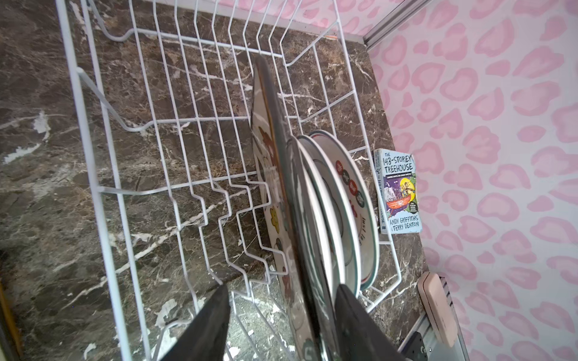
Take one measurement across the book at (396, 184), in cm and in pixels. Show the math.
Actual span ~ 19.6 cm
Opposite edges: (394, 151), (401, 233)
Span in pixels = sqrt((401 - 394)**2 + (233 - 151)**2) = 82 px
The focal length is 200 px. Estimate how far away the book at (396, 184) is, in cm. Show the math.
Depth = focal length * actual span / span in pixels = 200 * 19.6 / 82 = 47.8 cm
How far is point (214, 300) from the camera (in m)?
0.081
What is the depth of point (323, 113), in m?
0.444
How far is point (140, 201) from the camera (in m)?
0.246
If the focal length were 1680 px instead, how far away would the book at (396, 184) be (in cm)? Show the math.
Depth = focal length * actual span / span in pixels = 1680 * 19.6 / 82 = 401.6 cm
